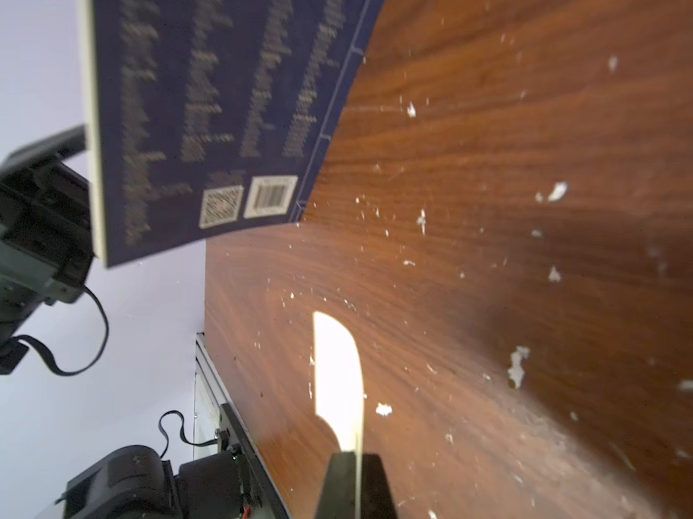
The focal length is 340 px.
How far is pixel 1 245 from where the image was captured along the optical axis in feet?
0.642

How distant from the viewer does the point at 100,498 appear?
0.933ft

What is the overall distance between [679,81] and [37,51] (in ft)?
2.069

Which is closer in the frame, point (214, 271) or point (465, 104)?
point (465, 104)

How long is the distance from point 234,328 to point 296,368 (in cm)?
17.1

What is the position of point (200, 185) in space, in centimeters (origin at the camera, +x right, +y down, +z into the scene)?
(-7.8, -3.7, 18.0)

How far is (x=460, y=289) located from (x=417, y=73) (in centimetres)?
9.9

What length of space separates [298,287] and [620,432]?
207 millimetres

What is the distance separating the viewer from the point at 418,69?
0.166 m

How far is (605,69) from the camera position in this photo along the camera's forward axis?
0.345ft

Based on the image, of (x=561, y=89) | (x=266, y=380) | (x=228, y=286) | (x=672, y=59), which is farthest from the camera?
(x=228, y=286)

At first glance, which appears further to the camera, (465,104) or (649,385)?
(465,104)

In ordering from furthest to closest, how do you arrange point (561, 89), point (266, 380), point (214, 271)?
point (214, 271), point (266, 380), point (561, 89)

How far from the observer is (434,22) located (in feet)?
0.521

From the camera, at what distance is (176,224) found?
0.606ft

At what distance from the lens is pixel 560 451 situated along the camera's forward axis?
112 millimetres

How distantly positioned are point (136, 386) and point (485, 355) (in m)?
0.654

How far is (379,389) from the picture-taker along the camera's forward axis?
0.611 ft

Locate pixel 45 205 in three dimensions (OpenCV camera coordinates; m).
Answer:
(-0.195, -0.032, 0.214)

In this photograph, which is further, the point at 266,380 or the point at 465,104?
the point at 266,380

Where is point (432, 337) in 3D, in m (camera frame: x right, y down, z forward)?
(0.039, 0.033, 0.156)

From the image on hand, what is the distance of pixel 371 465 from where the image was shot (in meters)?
0.084

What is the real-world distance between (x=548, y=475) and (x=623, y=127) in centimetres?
10.5
